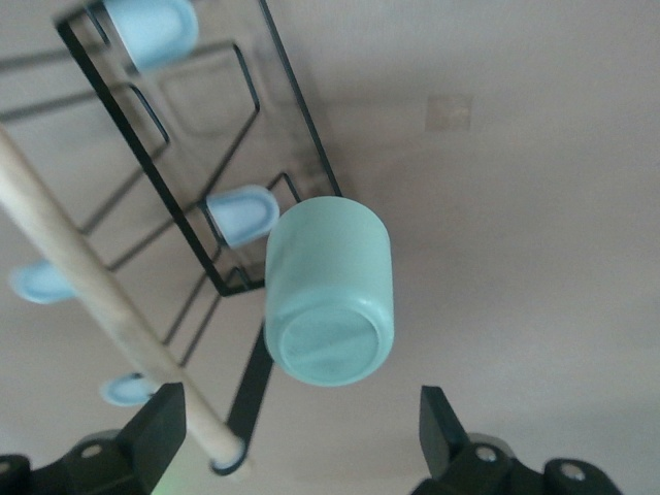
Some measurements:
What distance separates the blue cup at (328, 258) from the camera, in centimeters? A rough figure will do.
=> ~19 cm
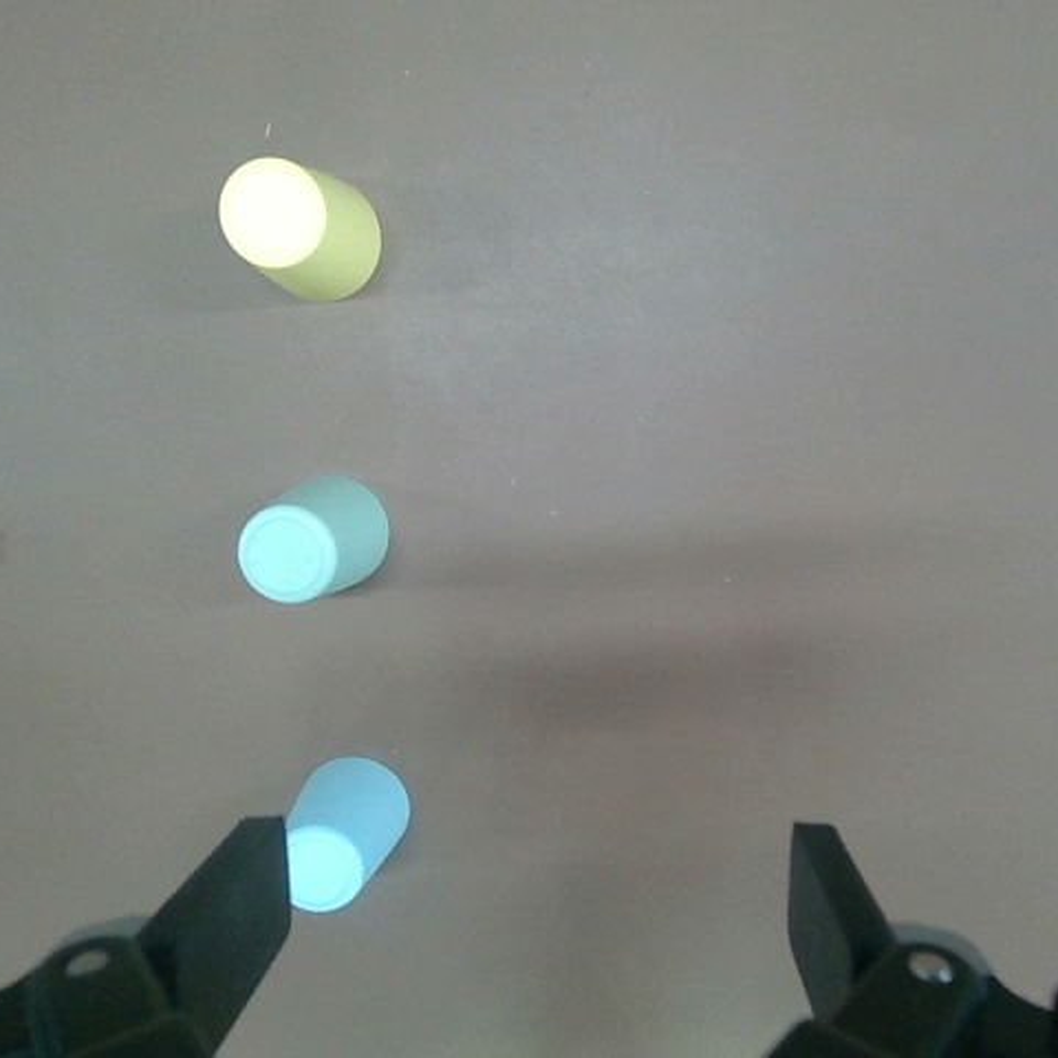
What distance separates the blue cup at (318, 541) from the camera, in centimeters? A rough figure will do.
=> ~47 cm
